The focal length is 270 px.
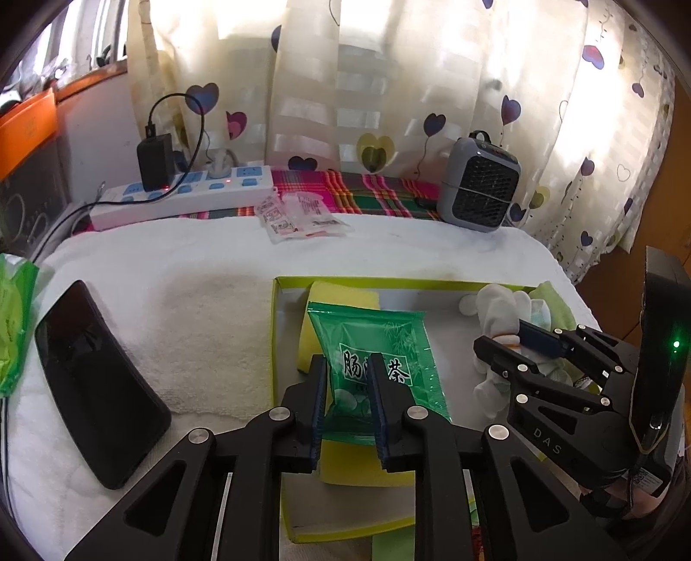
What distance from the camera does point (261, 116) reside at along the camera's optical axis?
304mm

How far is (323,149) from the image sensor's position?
1.194 ft

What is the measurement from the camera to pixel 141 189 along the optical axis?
0.253 metres

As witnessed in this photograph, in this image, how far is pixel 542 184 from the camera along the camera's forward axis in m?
0.464

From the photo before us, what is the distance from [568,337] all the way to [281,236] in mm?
257

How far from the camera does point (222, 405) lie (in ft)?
0.450

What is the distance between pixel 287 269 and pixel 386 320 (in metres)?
0.107

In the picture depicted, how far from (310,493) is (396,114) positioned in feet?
1.475

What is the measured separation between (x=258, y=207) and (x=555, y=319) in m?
0.315

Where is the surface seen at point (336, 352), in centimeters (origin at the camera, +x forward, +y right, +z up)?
(12.1, -0.4, -2.7)

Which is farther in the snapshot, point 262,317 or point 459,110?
point 459,110

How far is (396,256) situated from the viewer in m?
0.268

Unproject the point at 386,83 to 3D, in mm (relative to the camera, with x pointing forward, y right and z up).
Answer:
(294, 60, 305)

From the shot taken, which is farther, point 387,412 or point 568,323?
point 568,323

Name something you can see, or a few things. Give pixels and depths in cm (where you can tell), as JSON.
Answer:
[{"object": "power strip", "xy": [186, 194], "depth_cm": 25.6}, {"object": "green-rimmed tray", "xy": [274, 345]}, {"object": "black phone", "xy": [95, 380]}, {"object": "green tissue pack", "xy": [15, 319]}, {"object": "green tea packet", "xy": [380, 345], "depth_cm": 13.7}, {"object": "small grey heater", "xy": [480, 181], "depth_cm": 30.6}]

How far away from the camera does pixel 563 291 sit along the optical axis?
30.6cm

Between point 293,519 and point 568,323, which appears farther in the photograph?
point 568,323

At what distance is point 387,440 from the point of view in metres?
0.069
